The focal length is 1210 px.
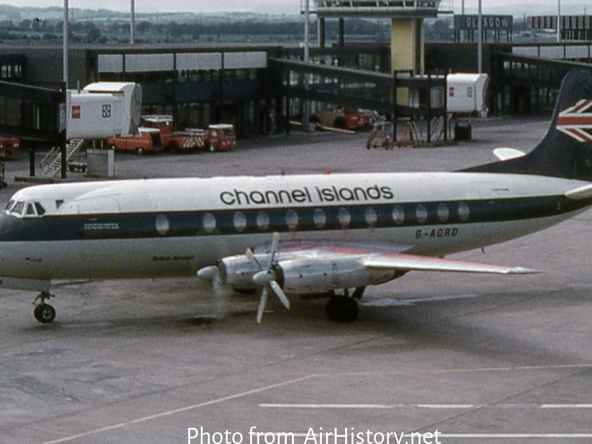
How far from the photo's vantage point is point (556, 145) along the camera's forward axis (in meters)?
44.6

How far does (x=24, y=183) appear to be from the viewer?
243ft

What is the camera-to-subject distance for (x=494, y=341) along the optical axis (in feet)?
117

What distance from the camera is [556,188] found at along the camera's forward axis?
43.6 meters

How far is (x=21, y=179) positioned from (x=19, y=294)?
3345 cm

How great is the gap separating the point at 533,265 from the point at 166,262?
16.5 meters

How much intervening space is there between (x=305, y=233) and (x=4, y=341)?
10.2m

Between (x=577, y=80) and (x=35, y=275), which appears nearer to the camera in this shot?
(x=35, y=275)

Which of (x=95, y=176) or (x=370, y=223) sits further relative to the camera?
(x=95, y=176)

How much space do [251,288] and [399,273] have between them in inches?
221

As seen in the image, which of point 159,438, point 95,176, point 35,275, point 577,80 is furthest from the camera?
point 95,176

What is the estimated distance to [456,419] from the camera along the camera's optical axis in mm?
27903

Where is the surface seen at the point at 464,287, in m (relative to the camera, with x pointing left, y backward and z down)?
(-6.14, -43.91, 2.38)

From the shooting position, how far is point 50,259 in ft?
123

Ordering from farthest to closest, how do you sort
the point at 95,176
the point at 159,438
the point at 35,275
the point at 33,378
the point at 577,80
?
the point at 95,176, the point at 577,80, the point at 35,275, the point at 33,378, the point at 159,438

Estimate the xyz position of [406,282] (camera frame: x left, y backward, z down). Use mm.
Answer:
(-4117, -44751, 2234)

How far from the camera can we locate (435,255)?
138 ft

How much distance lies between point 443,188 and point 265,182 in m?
6.29

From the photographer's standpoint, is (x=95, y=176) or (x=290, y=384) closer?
(x=290, y=384)

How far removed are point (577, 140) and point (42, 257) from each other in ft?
66.9

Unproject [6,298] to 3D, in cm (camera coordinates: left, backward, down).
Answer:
(1001, -4196, 264)

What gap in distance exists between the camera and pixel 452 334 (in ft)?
120

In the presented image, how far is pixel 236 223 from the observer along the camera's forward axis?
128 feet
